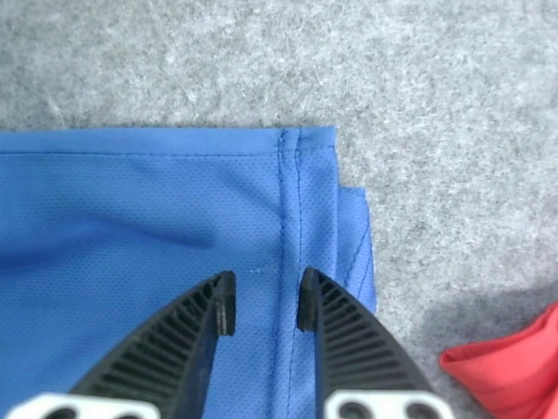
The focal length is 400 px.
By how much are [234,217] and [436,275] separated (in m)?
0.077

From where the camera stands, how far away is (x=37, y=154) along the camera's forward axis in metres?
0.135

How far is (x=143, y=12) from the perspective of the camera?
0.475ft

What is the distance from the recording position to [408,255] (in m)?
0.148

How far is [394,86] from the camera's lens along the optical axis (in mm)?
148

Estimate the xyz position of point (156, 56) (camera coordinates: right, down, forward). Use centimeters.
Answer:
(-4.5, -5.6, 14.5)

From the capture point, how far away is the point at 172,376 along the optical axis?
0.083m

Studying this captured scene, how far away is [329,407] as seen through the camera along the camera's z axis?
7.3 centimetres

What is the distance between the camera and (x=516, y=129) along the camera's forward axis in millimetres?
149

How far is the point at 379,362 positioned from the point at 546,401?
7.0 cm

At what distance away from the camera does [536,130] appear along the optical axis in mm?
150

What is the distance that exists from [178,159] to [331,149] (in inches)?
2.08

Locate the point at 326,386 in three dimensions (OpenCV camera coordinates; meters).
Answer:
(0.009, 0.035, 0.080)

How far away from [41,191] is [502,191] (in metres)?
0.162

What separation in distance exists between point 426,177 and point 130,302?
0.370 ft

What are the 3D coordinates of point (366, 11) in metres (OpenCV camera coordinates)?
(0.032, -0.072, 0.147)

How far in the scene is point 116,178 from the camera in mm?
135

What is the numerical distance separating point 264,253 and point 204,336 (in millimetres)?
47
